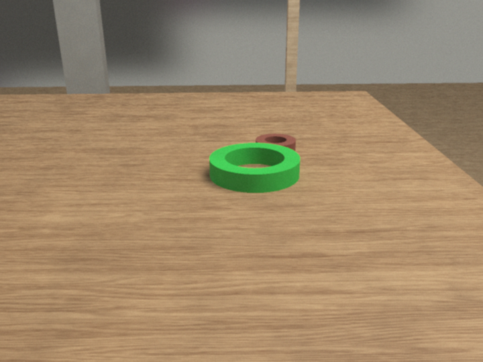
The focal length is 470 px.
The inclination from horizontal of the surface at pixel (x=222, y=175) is 90 degrees.
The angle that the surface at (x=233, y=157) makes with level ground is 90 degrees.
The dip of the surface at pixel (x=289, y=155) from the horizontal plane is 0 degrees.
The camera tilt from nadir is 67 degrees.
